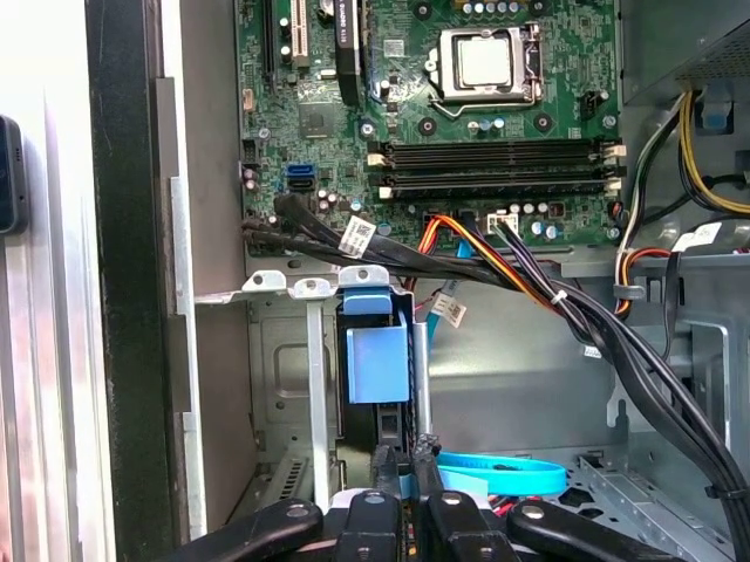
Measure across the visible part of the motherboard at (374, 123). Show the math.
Physical span ≈ 24.4 cm
Endpoints: (241, 123), (618, 123)
Span in pixels = 618 - 241 = 377 px
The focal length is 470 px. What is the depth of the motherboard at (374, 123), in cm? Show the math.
Depth = focal length × physical span / span in pixels = 470 × 24.4 / 377 = 30.4 cm
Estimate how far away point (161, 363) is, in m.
0.143
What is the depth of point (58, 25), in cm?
31.1
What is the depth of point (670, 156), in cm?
30.5
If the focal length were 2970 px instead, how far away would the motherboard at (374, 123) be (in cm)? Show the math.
Depth = focal length × physical span / span in pixels = 2970 × 24.4 / 377 = 192.2 cm
